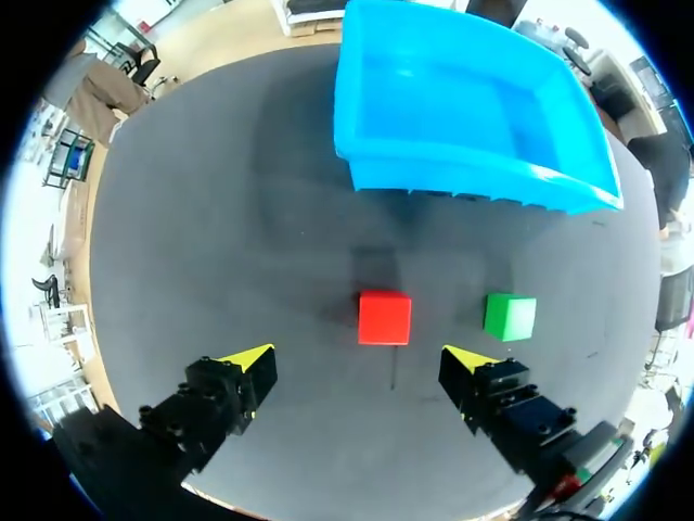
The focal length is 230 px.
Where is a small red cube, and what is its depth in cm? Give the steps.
Location: (384, 309)
Edge pixels: (359, 317), (410, 317)
Size in pixels = 410 − 359 = 51 px
Real size ≈ 3.0 cm
Distance from the camera = focal length × real size ÷ size in pixels = 230 × 3.0 ÷ 51 = 13.5 cm
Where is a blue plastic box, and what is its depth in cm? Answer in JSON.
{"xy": [451, 103], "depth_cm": 14.8}
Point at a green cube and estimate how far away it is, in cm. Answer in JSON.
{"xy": [510, 319], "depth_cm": 12.5}
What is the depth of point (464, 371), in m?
0.07
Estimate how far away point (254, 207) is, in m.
0.16
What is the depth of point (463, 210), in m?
0.15
